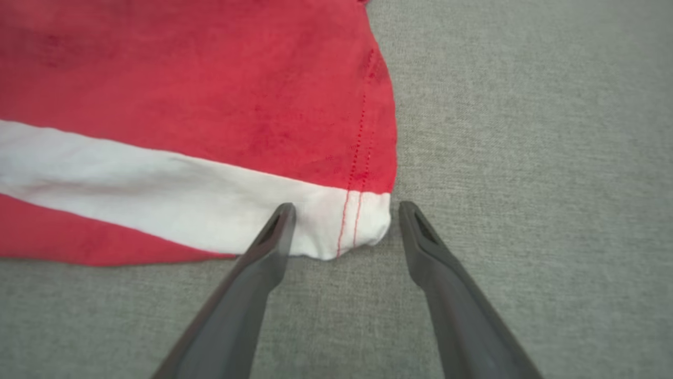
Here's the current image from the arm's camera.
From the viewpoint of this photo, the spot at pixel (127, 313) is 3.7 inches away.
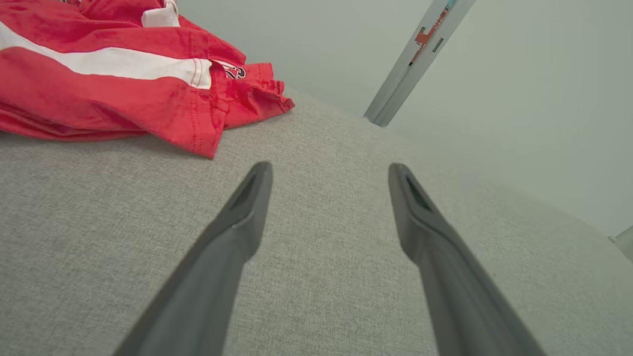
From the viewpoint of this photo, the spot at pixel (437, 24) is 24.8 inches away.
